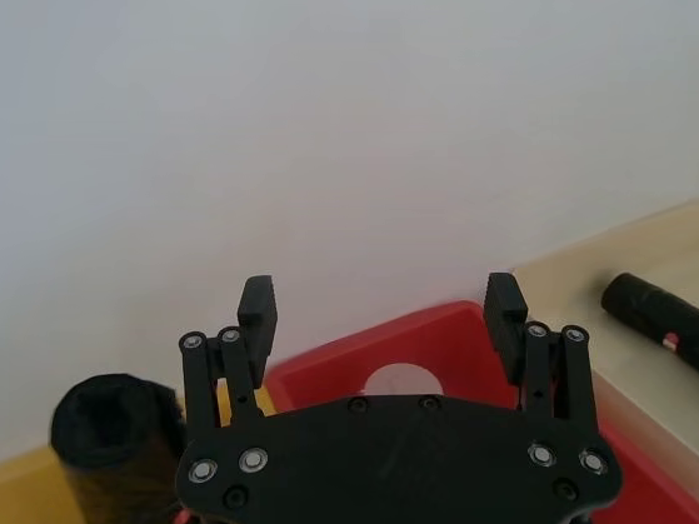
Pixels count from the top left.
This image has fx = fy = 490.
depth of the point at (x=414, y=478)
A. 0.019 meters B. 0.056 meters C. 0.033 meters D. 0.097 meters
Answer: D
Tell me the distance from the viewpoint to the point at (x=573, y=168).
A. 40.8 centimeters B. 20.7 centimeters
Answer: A
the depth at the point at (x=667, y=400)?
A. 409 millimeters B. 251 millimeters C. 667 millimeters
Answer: A
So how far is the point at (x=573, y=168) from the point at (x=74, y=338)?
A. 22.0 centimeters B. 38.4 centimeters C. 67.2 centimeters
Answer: B
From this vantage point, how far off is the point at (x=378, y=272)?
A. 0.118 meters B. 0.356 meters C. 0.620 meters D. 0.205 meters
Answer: B
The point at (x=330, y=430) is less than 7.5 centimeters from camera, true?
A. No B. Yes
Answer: A
